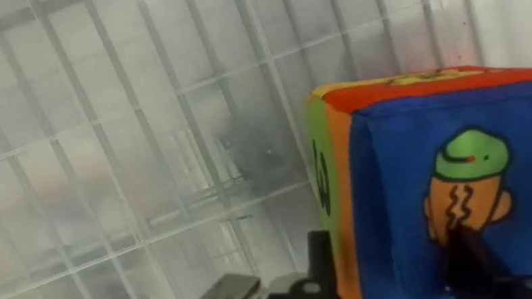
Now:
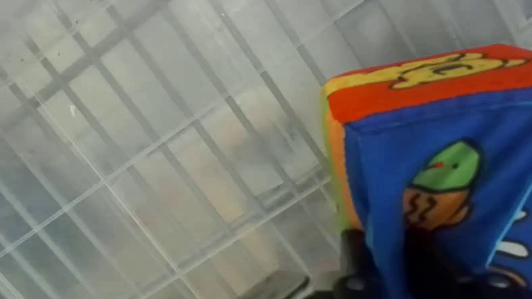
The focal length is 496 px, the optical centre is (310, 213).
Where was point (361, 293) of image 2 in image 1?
on the gripper
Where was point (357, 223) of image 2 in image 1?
moved
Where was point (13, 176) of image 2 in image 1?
out of view
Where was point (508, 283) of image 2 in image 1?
on the gripper
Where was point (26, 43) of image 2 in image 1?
out of view
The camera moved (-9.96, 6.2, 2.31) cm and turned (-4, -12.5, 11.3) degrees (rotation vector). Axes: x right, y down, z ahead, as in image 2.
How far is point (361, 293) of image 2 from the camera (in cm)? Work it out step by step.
Match in image 1: it moves with the camera, so can't triangulate
Depth ~ 12.2 cm
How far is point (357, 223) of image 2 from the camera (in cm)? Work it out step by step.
Match in image 1: it moved, so can't triangulate
Depth ~ 15.7 cm
